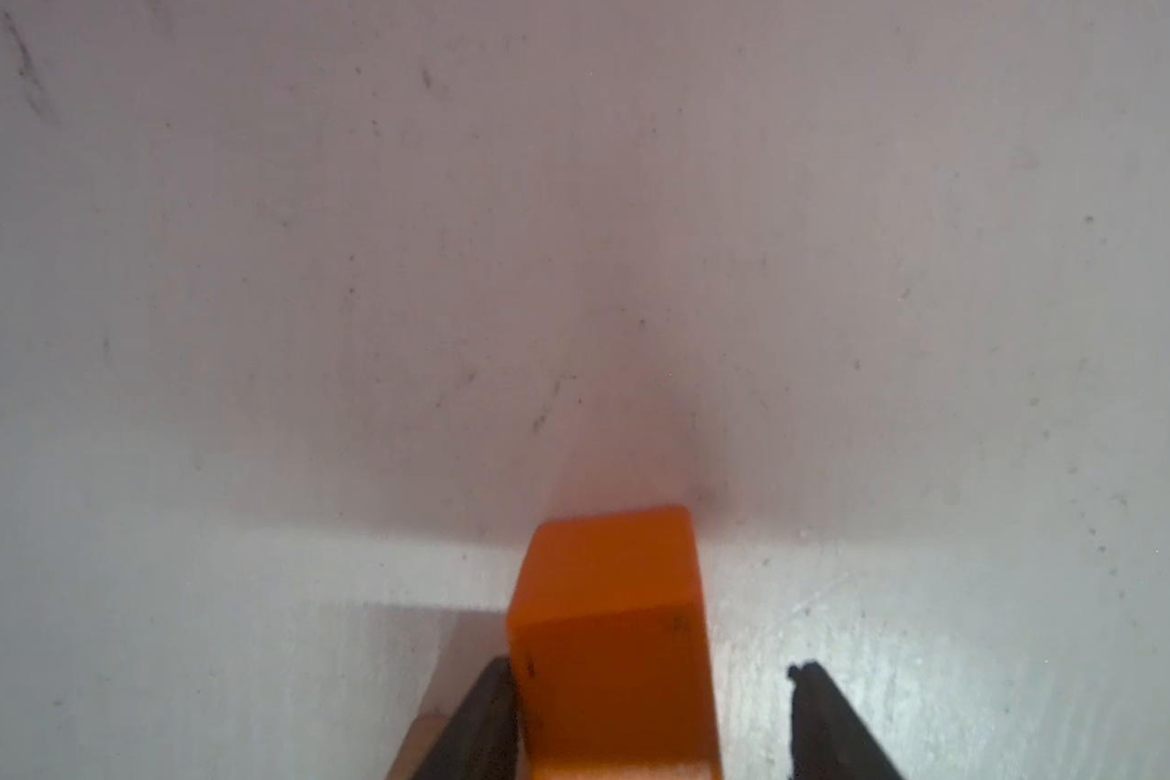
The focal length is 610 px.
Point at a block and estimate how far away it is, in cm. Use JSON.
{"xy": [609, 641], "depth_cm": 8.6}
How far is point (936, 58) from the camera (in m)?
0.101
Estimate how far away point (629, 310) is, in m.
0.109
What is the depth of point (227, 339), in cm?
11.0
